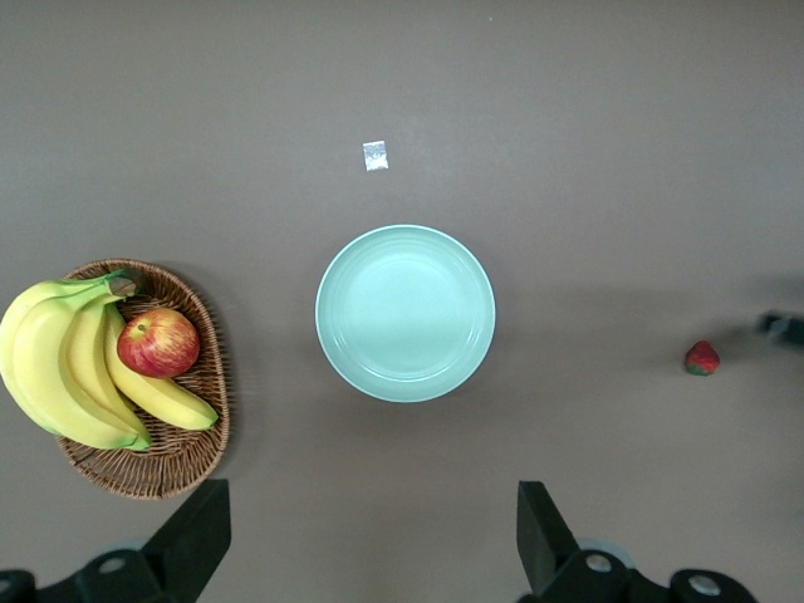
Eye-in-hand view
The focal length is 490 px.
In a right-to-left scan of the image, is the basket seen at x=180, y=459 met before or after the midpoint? After.
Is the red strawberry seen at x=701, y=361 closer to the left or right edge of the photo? Right.
